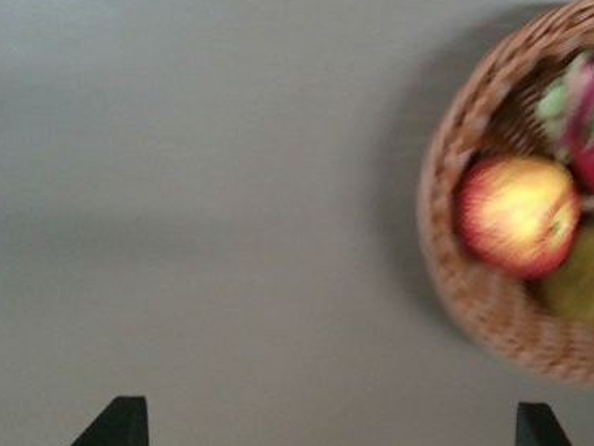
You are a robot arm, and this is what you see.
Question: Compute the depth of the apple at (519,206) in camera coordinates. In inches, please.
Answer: ~14.0 in

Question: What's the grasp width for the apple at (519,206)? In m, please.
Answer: ~0.071 m

